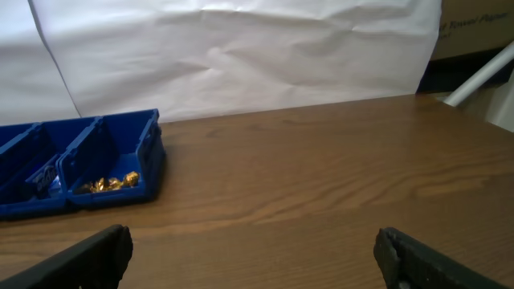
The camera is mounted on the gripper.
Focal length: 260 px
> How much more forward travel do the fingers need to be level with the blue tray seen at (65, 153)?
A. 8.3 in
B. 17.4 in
A. 8.3 in
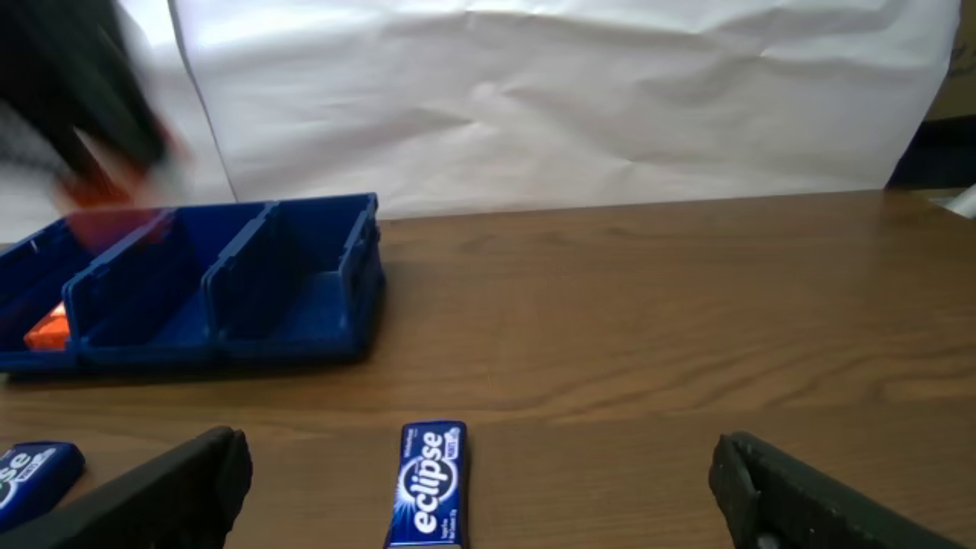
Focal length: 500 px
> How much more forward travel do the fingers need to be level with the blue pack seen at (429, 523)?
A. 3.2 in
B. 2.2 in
A. 3.2 in
